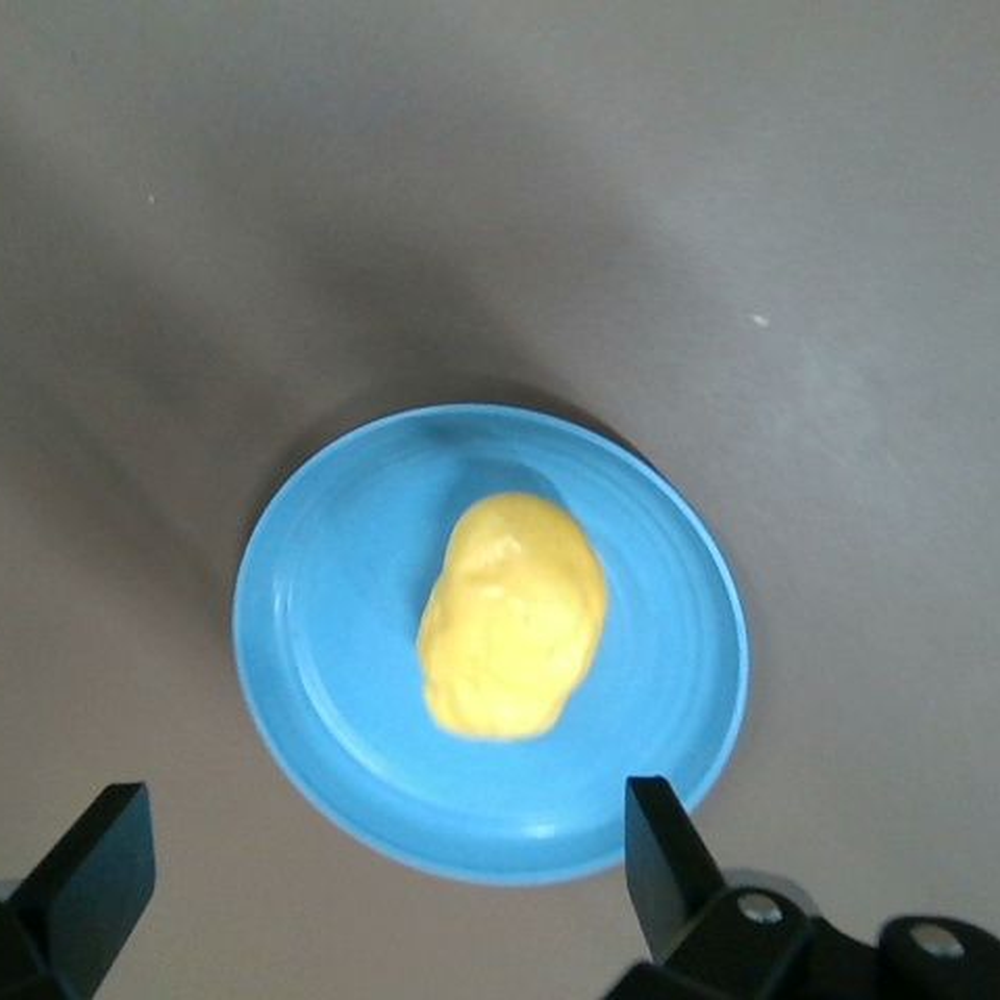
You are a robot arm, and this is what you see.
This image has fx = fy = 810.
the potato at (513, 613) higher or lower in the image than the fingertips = Higher
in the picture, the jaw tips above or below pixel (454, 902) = Above
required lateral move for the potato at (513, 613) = Right
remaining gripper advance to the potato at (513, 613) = 10.8 cm
